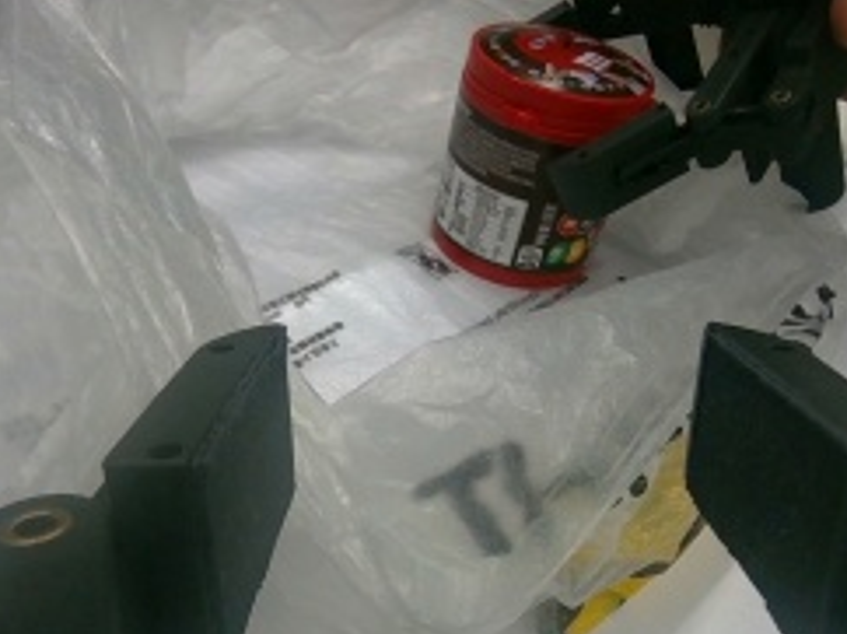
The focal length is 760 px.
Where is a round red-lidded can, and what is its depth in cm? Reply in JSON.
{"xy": [554, 85], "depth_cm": 23.9}
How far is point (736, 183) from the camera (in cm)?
28.7
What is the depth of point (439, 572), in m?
0.140
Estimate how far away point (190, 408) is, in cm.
8.4
